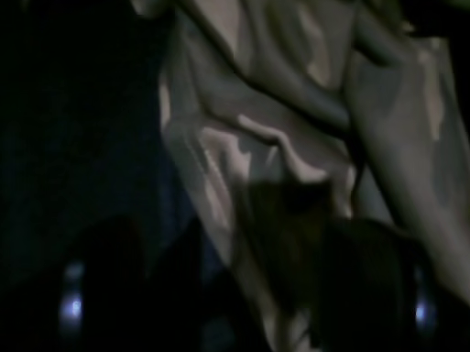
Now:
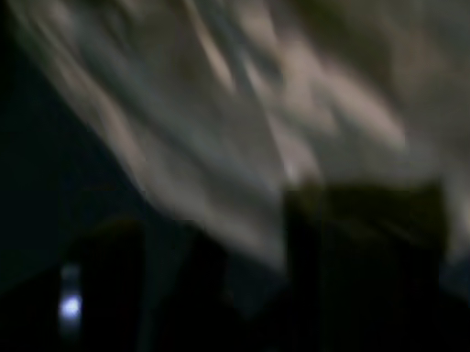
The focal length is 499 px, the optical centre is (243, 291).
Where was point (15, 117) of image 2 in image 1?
[139, 212]
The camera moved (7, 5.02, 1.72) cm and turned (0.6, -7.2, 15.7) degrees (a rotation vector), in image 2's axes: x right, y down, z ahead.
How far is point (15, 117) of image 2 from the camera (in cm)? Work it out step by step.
Same point in image 1: (139, 212)
Lens distortion: small
Without the rotation = (139, 212) rotated by (-0.6, 7.2, -15.7) degrees = (186, 241)
Shift in x = 186 - 15 = 171 px
Pixels from centre = 186 - 243 = -57 px
Depth = (focal length * move right - pixels from centre * move ahead) / shift = (499 * 7 - (-57) * 1.72) / 171 = (3493 - (-98.04)) / 171 = 3591.04 / 171 = 21.0 cm
